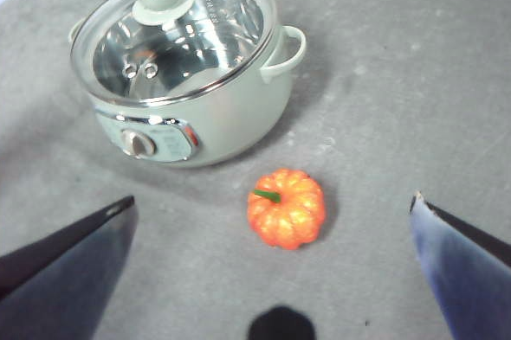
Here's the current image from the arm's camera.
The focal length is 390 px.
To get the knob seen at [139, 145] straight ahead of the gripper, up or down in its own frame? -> Down.
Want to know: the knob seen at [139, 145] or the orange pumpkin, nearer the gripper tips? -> The orange pumpkin.
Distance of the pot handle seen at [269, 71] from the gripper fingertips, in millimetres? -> 289 mm.
